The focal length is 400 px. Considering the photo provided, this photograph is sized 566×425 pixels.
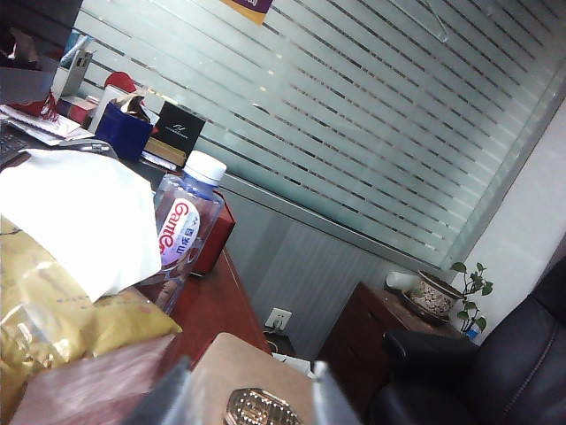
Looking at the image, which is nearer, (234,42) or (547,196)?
(234,42)

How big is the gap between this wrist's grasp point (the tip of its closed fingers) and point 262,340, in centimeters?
42.0

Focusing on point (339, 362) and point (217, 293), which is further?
point (339, 362)

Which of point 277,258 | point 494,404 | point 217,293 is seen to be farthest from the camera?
point 277,258

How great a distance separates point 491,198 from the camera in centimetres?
167.9

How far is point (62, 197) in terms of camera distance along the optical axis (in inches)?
10.54

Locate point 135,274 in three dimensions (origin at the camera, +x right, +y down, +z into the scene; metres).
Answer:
(-0.100, 0.039, 0.260)

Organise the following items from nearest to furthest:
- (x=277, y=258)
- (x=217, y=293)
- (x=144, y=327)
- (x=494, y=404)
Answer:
(x=144, y=327)
(x=217, y=293)
(x=494, y=404)
(x=277, y=258)

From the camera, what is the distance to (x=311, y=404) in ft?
0.82

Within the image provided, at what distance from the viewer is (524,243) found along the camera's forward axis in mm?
1534

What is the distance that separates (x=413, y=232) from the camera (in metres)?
1.64

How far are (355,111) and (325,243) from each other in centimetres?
48.9

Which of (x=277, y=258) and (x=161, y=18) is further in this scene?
(x=277, y=258)

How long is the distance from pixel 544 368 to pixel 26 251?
4.185ft

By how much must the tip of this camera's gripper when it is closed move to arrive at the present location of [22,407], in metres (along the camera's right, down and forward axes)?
(-0.112, 0.050, 0.086)

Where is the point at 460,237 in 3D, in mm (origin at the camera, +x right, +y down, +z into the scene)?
(720, 102, 1708)

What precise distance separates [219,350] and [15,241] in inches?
5.66

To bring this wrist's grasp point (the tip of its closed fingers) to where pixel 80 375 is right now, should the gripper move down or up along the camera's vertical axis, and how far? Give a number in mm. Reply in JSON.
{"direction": "down", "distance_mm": 43}

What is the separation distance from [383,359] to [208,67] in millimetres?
1091

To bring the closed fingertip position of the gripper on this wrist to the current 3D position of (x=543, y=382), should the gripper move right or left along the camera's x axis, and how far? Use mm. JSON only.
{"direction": "right", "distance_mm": 694}

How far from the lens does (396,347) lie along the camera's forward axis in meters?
1.06

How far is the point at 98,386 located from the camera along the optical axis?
217 millimetres

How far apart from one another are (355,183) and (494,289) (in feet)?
2.26

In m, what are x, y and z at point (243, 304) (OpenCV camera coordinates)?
(-0.066, 0.128, 0.568)

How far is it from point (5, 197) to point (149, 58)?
1.03 m

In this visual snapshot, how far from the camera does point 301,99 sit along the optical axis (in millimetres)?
1343

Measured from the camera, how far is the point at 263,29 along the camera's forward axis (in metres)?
1.25
